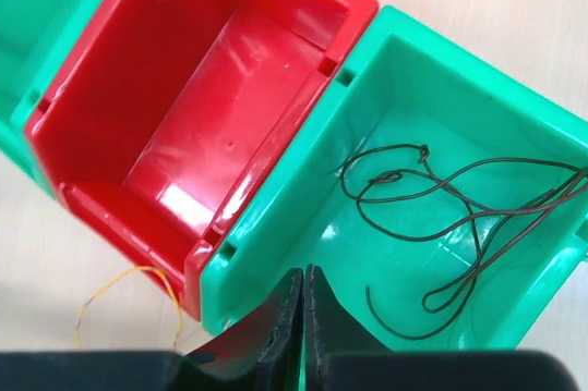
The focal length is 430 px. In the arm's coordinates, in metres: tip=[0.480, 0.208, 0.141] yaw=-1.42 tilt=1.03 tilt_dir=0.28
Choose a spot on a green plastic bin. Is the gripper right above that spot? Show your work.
Green plastic bin: pixel (408, 86)
Going straight down, the gripper lands at: (349, 279)
Gap right in the image ≈ 0.039 m
Gap up in the image ≈ 0.094 m
Image right, in the arm's axes = (cos(yaw), sin(yaw)) = (cos(-1.42), sin(-1.42)) = (0.150, -0.989)
Image up, in the arm's axes = (-sin(yaw), cos(yaw)) = (0.989, 0.150)
Move = gap right × image right + gap up × image up = 0.039 × (0.150, -0.989) + 0.094 × (0.989, 0.150) = (0.099, -0.024) m
Goal = tip + move = (0.480, 0.208) + (0.099, -0.024) = (0.579, 0.184) m
Length of the move = √(0.099² + (-0.024)²) = 0.102 m
Lined up (within 0.02 m)? 0.102 ≥ 0.02, so no
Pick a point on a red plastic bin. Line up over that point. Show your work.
Red plastic bin: pixel (204, 59)
Going straight down, the gripper lands at: (349, 279)
Gap right in the image ≈ -0.089 m
Gap up in the image ≈ 0.141 m
Image right, in the arm's axes = (cos(yaw), sin(yaw)) = (cos(-1.42), sin(-1.42)) = (0.150, -0.989)
Image up, in the arm's axes = (-sin(yaw), cos(yaw)) = (0.989, 0.150)
Move = gap right × image right + gap up × image up = -0.089 × (0.150, -0.989) + 0.141 × (0.989, 0.150) = (0.126, 0.109) m
Goal = tip + move = (0.480, 0.208) + (0.126, 0.109) = (0.606, 0.317) m
Length of the move = √(0.126² + 0.109²) = 0.167 m
Lined up before the move (within 0.02 m)? 0.167 ≥ 0.02, so no
